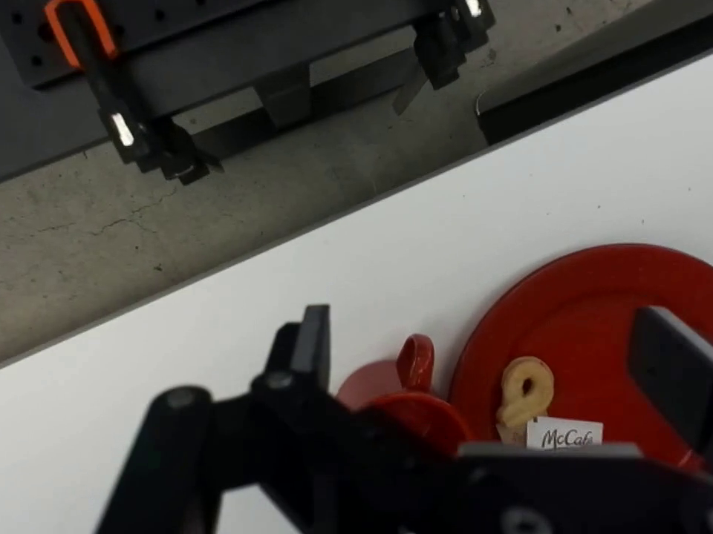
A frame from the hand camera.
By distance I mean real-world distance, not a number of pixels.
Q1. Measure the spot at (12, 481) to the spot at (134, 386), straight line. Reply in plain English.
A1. The spot at (12, 481) and the spot at (134, 386) sit about 4.4 inches from each other.

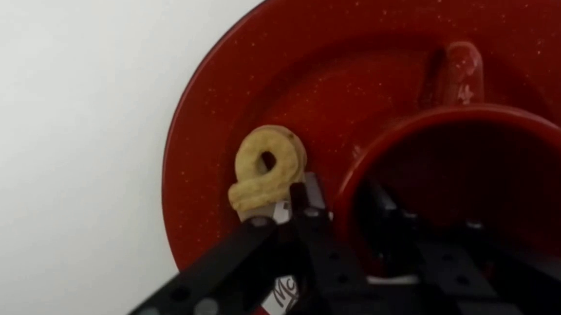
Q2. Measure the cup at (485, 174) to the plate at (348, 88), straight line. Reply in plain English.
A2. The cup at (485, 174) and the plate at (348, 88) sit about 3.3 inches from each other.

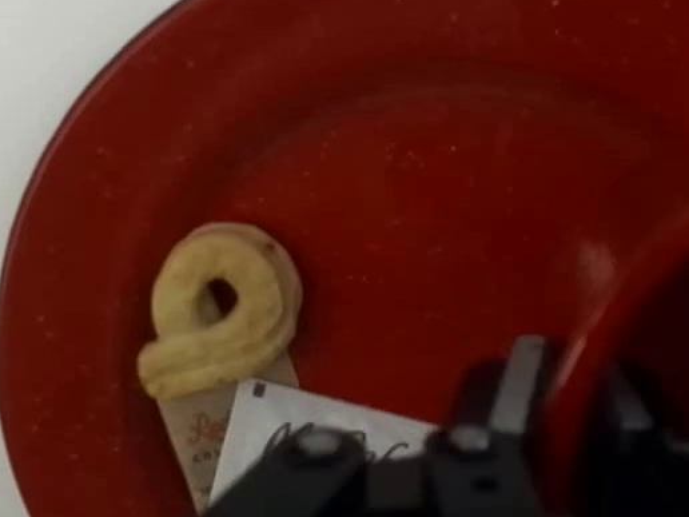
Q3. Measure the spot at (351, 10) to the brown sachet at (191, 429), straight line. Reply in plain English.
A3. The spot at (351, 10) and the brown sachet at (191, 429) sit about 5.2 inches from each other.

